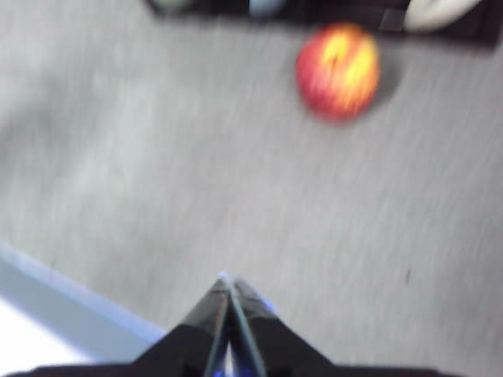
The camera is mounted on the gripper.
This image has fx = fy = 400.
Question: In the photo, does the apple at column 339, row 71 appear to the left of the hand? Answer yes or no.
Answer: no

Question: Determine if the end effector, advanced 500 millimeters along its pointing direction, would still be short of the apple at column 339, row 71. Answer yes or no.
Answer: no

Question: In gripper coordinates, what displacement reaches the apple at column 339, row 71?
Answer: right: 90 millimeters; up: 60 millimeters; forward: 232 millimeters

